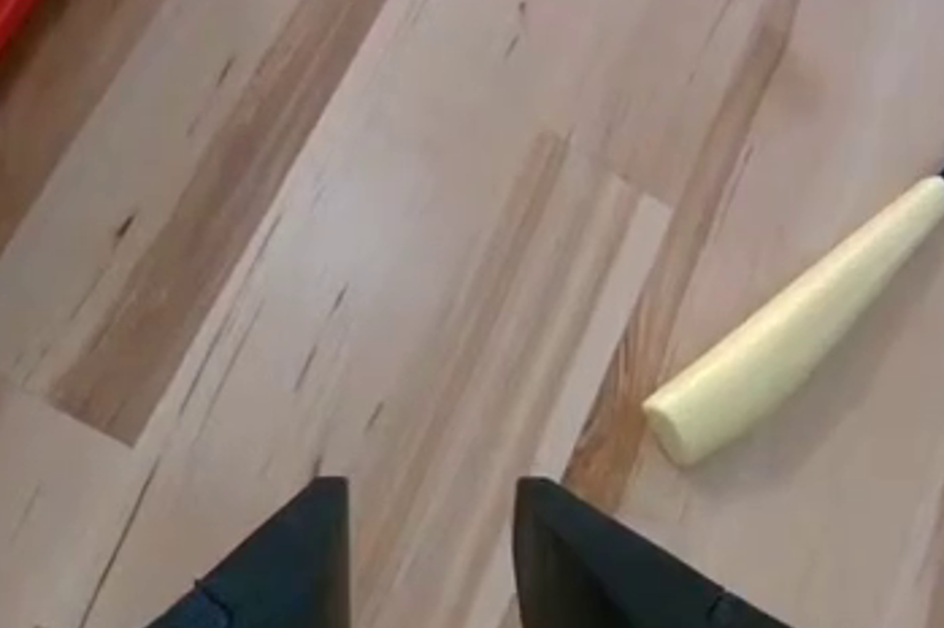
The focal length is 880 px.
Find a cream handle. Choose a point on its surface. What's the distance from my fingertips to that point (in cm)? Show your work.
Where the fingertips would meet: at (444, 527), depth ~ 11.0 cm
Cream handle: at (745, 377), depth ~ 20.0 cm
Ahead = object depth - fingertip depth = 20.0 - 11.0 = 9.0 cm
Right of the fingertips ~ 7.7 cm
Down from the fingertips ~ -1.8 cm
Straight-line distance = sqrt(ahead**2 + right**2 + down**2) = sqrt(9.0**2 + 7.7**2 + (-1.8)**2) = 12.0 cm
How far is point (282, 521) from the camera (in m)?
0.092
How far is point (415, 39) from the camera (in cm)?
21.2
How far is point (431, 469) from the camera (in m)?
0.194
